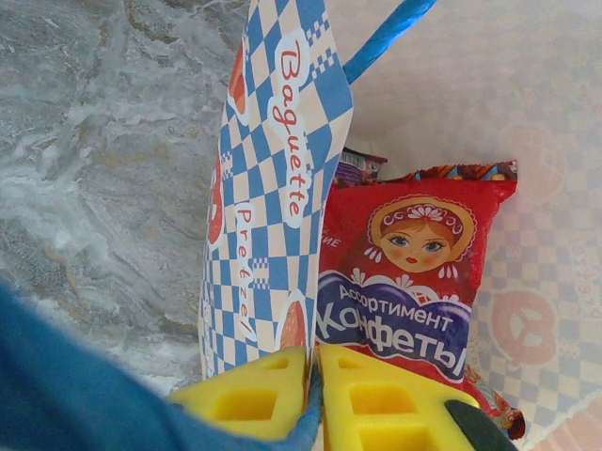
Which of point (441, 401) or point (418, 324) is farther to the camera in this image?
point (418, 324)

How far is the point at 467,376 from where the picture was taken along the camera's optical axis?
247 millimetres

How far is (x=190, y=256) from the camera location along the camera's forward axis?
33.2cm

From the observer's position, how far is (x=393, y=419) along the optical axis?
0.06 metres

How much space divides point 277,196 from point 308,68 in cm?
4.0

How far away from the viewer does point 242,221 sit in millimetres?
149

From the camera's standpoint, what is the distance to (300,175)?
0.342ft

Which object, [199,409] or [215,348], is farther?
[215,348]

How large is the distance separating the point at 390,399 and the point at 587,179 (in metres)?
0.21

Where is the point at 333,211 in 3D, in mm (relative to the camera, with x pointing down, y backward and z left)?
(-10, -264, -20)

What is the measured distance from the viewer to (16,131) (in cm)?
29.4

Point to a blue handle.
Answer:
(386, 36)

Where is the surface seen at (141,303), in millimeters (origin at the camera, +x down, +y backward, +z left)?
(67, -315, 141)

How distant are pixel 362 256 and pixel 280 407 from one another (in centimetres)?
17.6

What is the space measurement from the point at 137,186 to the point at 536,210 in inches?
12.29

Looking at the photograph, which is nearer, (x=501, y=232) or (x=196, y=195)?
(x=501, y=232)

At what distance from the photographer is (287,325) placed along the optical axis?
0.381 ft

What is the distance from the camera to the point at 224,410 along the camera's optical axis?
0.07 meters
